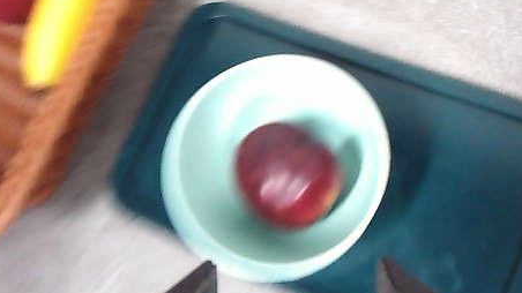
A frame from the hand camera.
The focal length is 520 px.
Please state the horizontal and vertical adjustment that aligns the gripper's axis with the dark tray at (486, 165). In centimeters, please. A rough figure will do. The gripper should go 11 cm right and 5 cm down.
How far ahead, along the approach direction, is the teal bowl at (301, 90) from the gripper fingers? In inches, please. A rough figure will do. Still 8 in.
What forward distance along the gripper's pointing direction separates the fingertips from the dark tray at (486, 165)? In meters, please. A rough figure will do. Approximately 0.18 m.
